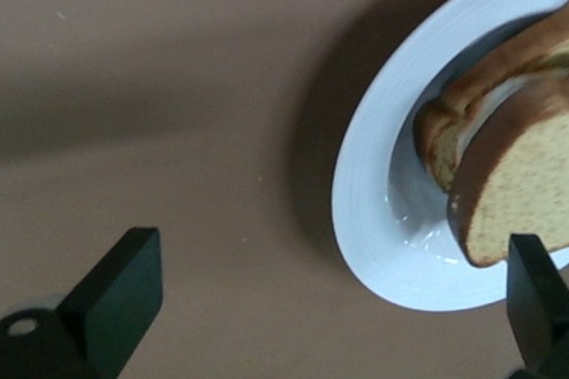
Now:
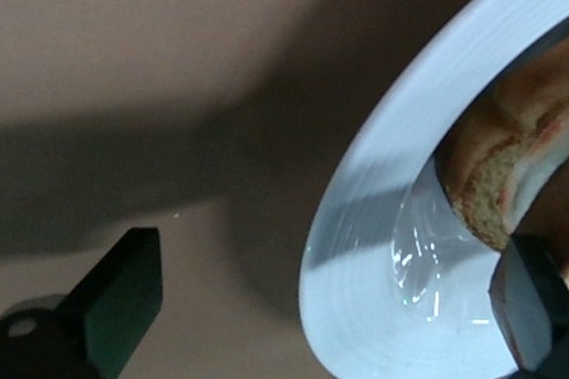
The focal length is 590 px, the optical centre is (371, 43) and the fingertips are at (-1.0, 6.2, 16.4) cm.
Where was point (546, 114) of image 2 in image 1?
[469, 104]
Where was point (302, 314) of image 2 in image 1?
[336, 231]
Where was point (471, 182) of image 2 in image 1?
[432, 151]
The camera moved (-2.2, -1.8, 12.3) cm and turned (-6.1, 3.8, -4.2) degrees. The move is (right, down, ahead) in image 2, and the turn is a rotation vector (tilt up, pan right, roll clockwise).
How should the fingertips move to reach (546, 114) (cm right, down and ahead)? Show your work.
Match in image 1: (469, 104)
Lens distortion: small
Corrected for the turn = (469, 104) rotated by (6.1, -3.8, 4.2) degrees = (426, 46)
Disparity in x = 426 - 546 = -120 px
Pixels from centre = 426 - 371 = 55 px
Depth = (focal length · move right - pixels from centre · move ahead) / disparity = (590 · (-2.2) - 55 · 12.3) / (-120) = (-1298 - 676.5) / (-120) = -1974.5 / (-120) = 16.5 cm
Right of the camera = (x - centre x) · depth / focal length = (546 - 371) · 16.5 / 590 = 4.9 cm
Down from the camera = (y - centre y) · depth / focal length = (114 - 43) · 16.5 / 590 = 2.0 cm
Offset = (right, down, depth) - fingertips = (4.9, 2.0, 16.5) - (-1.0, 6.2, 16.4) = (5.9, -4.2, 0.1) cm
Between the fingers? no
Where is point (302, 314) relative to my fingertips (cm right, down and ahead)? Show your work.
Match in image 1: (336, 231)
Lens distortion: small
Corrected for the turn = (336, 231) rotated by (6.1, -3.8, 4.2) degrees = (287, 161)
Disparity in y = 161 - 314 = -153 px
Pixels from centre = 161 - 43 = 118 px
Depth = (focal length · move down - pixels from centre · move ahead) / disparity = (590 · (-1.8) - 118 · 12.3) / (-153) = (-1062 - 1451.4) / (-153) = -2513.4 / (-153) = 16.4 cm
Right of the camera = (x - centre x) · depth / focal length = (302 - 371) · 16.4 / 590 = -1.9 cm
Down from the camera = (y - centre y) · depth / focal length = (314 - 43) · 16.4 / 590 = 7.5 cm
Offset = (right, down, depth) - fingertips = (-1.9, 7.5, 16.4) - (-1.0, 6.2, 16.4) = (-0.9, 1.3, 0.0) cm
Between the fingers? maybe
